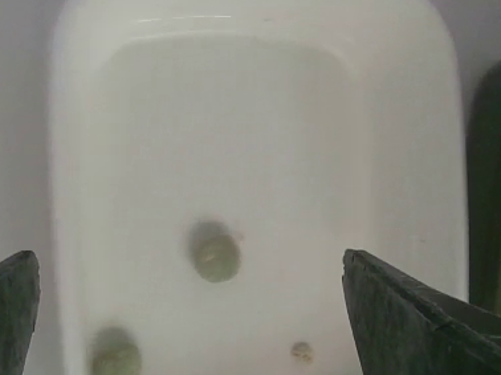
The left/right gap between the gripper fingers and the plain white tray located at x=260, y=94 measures 52 millimetres to the right.
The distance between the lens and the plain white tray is 394 millimetres.
